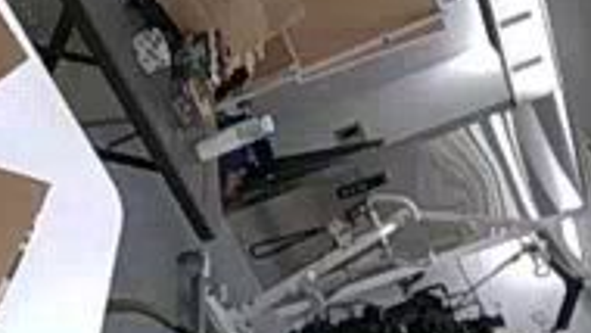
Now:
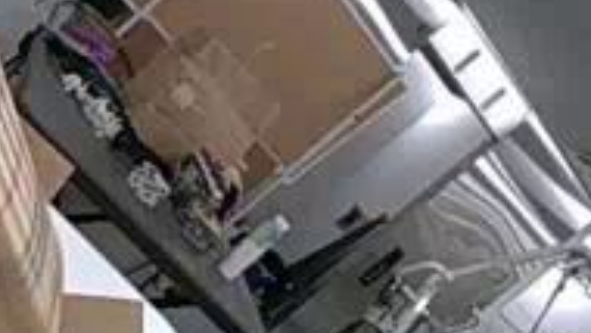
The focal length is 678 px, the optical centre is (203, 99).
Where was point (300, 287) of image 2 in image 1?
[280, 180]
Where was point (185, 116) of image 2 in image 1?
out of view
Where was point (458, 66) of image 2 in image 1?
[505, 22]
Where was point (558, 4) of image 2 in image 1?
out of view
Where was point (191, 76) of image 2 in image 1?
out of view
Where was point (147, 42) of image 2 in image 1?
out of view
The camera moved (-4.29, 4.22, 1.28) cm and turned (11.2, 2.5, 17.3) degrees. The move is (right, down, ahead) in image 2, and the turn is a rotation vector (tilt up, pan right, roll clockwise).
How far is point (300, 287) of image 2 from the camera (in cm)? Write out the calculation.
Match in image 1: (280, 180)
Lens distortion: small
Corrected for the turn = (280, 180) rotated by (-11.2, -2.5, -17.3) degrees = (295, 293)
Shift in y = 293 - 287 = 6 px, too small to triangulate
Depth ~ 468.4 cm
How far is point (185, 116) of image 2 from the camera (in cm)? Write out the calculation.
Match in image 1: out of view, so can't triangulate
Depth ~ 182.1 cm
